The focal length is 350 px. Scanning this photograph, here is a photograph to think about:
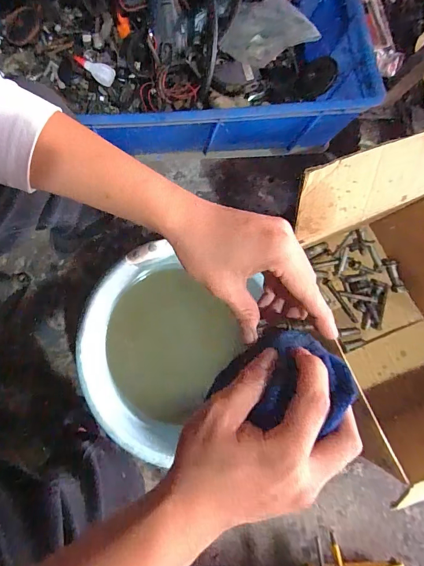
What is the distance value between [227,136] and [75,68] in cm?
33.5

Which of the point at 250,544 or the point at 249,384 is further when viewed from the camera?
the point at 250,544

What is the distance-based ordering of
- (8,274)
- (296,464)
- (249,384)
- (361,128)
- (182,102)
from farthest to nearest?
(361,128)
(8,274)
(182,102)
(249,384)
(296,464)

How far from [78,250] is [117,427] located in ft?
1.298

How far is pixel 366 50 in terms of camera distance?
0.606m

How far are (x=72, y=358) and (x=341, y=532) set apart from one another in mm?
637

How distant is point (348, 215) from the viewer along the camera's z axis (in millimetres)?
683

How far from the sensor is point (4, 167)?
0.828 ft

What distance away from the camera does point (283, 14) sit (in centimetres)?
56.5

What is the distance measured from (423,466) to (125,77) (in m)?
0.832

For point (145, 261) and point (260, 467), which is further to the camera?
point (145, 261)

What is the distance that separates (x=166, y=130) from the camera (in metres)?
0.545

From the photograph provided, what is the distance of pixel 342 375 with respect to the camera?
0.291 m

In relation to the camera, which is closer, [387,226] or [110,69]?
[110,69]

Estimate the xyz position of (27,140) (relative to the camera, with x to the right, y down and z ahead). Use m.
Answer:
(-0.150, -0.115, 0.239)

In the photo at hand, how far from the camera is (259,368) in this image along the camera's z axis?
28.3 centimetres

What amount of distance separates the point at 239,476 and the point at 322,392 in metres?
0.075

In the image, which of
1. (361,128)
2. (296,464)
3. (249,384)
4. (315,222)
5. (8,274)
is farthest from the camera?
(361,128)

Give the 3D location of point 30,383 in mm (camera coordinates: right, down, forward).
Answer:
(-410, 215, 743)

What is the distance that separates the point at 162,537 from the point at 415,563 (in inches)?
32.84

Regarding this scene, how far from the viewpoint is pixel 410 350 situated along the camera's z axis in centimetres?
91.9

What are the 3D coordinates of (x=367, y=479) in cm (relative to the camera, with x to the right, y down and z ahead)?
(29.0, 38.1, 88.1)

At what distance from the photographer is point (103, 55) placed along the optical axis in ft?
1.938
